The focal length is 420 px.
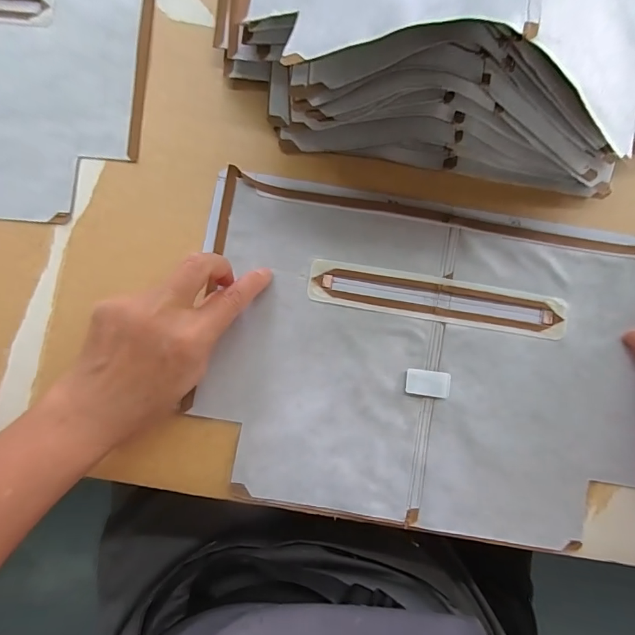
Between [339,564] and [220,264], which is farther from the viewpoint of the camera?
[339,564]

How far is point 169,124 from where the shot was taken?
1.148ft

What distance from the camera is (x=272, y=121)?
0.346m

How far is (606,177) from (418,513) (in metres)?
0.289

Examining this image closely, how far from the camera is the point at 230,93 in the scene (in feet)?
1.157

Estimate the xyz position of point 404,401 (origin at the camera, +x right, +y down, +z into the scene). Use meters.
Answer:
(0.066, 0.064, 0.317)

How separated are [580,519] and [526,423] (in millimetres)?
81

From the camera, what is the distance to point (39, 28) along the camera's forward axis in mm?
351

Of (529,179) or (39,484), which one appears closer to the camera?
(39,484)

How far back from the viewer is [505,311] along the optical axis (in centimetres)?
33.1

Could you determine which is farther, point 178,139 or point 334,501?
point 178,139

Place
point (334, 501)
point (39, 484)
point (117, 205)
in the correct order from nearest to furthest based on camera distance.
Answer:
point (39, 484) → point (334, 501) → point (117, 205)

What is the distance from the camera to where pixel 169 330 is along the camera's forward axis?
10.33 inches

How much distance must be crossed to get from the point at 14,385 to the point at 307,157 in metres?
0.289

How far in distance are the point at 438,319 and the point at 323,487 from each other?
0.154m

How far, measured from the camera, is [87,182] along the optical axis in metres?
0.341

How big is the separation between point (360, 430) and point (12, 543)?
231 mm

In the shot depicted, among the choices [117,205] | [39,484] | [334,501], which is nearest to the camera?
[39,484]

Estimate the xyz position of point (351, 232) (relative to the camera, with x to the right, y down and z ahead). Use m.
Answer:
(0.027, -0.066, 0.338)

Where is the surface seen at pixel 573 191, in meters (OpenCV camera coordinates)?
(0.201, -0.098, 0.340)

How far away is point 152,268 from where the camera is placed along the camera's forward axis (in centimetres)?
34.0

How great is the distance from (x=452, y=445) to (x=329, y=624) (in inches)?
5.81

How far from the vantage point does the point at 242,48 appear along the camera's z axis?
33.7 cm
